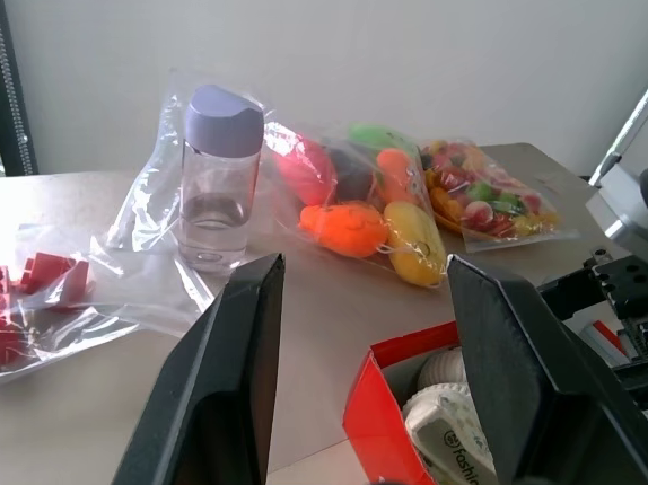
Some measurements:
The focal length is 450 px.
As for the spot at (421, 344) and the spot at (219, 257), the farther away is the spot at (219, 257).
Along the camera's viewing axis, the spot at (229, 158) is 299 mm out.
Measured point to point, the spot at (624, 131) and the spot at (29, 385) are 1372 mm apart.
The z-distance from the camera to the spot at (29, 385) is 264 mm.
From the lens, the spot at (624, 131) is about 1154 mm away.
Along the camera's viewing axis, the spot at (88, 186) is 409 mm out.
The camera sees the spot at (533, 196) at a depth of 514 mm.
